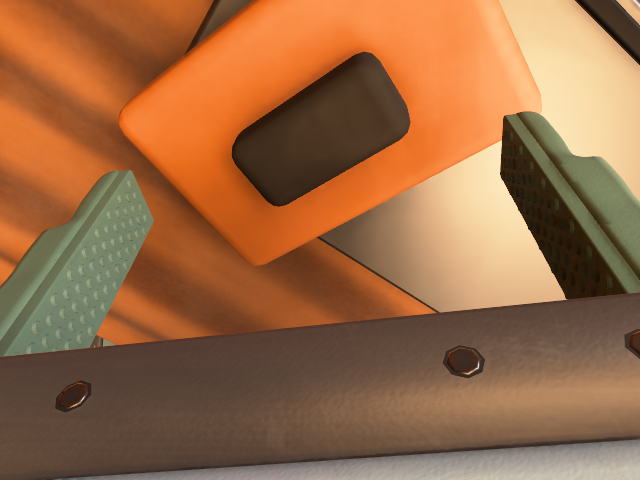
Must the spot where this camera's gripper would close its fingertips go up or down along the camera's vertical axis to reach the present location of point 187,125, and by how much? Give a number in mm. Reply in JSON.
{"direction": "up", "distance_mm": 22}

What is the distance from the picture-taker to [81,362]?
70 millimetres

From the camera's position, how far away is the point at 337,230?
24.6 centimetres

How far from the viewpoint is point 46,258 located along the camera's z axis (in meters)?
0.117

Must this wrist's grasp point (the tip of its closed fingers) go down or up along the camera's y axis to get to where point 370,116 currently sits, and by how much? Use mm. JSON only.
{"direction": "up", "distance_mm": 18}

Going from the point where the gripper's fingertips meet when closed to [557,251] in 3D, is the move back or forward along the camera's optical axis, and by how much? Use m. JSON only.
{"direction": "back", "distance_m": 0.043}

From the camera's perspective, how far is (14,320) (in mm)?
101

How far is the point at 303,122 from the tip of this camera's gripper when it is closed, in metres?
0.020

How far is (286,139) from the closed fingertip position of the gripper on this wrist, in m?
0.020

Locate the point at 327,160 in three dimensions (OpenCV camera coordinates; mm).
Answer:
(3, -27, 167)

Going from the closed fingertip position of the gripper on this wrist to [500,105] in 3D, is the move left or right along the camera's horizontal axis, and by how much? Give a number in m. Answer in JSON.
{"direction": "right", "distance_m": 0.065}

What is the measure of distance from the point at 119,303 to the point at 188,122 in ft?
0.528

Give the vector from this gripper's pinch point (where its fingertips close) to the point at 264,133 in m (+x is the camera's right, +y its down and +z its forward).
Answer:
(-0.017, -0.015, 0.014)

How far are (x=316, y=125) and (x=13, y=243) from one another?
0.697ft

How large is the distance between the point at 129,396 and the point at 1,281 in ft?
0.943

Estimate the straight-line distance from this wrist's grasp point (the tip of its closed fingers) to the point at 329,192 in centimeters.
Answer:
4.7

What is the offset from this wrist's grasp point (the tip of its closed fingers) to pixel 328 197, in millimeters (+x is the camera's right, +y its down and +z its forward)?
(5, 4, 48)

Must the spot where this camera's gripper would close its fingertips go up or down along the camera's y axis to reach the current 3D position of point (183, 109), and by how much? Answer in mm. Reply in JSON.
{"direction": "up", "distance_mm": 27}

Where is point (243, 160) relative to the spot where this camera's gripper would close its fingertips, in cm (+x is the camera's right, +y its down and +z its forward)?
(-2.5, -0.7, 1.9)

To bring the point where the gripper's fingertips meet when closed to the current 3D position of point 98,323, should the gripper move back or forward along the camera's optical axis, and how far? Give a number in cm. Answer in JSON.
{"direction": "back", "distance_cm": 2.6}
